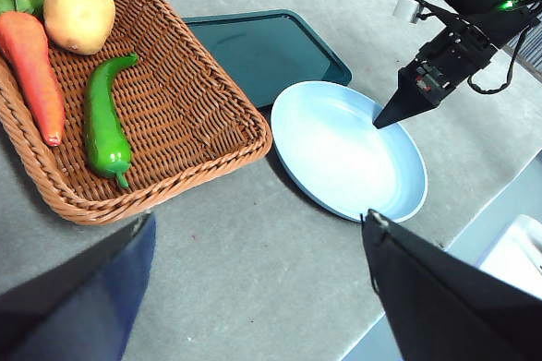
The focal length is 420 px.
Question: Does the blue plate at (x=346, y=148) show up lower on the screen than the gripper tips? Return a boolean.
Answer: false

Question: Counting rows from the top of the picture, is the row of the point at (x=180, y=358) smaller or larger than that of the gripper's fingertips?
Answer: larger

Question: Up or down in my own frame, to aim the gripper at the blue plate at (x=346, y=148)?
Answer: down

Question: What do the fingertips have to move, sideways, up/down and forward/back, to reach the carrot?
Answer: left: 7.6 inches, then up: 0.1 inches, then forward: 9.1 inches

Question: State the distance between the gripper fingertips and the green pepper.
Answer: about 9.8 inches

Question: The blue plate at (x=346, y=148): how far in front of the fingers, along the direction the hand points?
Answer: about 14.2 inches

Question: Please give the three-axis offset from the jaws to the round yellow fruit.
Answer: left: 6.6 inches, then up: 1.9 inches, then forward: 11.3 inches

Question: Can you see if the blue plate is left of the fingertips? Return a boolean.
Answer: false

